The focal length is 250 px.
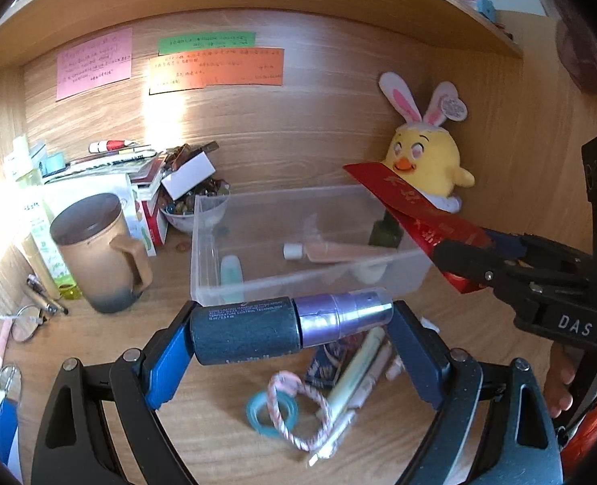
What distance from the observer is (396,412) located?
16.4cm

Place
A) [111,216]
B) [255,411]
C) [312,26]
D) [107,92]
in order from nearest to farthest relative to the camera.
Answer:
[255,411], [111,216], [107,92], [312,26]

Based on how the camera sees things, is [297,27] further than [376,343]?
Yes

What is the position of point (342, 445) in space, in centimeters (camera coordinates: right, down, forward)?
(3.4, 15.8, 14.3)

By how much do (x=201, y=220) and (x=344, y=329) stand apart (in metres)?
0.229

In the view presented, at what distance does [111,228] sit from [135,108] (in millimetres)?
221

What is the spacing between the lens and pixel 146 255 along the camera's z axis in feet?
0.661

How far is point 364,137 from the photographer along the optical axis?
0.434 metres

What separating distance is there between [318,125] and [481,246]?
0.350 m

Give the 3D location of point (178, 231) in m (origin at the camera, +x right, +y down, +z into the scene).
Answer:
(-0.186, -0.017, 0.354)

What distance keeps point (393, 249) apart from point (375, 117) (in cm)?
28.0

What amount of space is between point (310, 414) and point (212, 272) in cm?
18.2

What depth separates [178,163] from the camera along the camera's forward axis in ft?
0.914

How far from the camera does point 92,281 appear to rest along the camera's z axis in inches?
7.22

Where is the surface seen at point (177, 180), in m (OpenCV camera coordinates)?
(-0.162, -0.083, 0.297)

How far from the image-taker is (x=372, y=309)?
4.02 inches

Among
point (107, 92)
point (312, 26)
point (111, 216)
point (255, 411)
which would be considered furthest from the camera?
point (312, 26)

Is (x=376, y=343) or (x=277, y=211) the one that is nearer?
(x=376, y=343)

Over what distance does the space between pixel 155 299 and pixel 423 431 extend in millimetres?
307

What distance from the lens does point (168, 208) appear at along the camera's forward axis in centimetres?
30.5

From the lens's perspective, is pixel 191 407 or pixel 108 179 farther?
pixel 108 179

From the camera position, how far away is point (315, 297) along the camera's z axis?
105 mm

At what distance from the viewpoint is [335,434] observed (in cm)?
14.4
